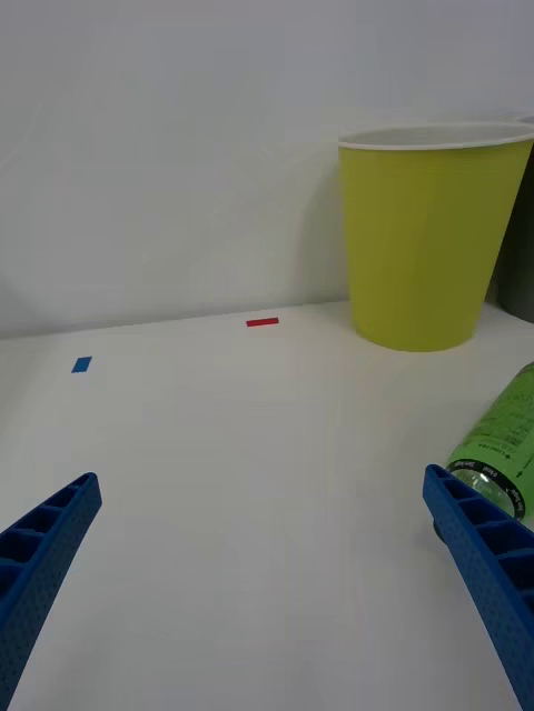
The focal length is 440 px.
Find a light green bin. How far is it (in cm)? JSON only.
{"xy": [427, 257], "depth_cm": 45.3}
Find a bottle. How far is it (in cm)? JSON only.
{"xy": [506, 439], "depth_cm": 30.5}
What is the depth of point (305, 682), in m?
0.235
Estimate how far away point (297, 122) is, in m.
0.542
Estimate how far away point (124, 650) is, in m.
0.257
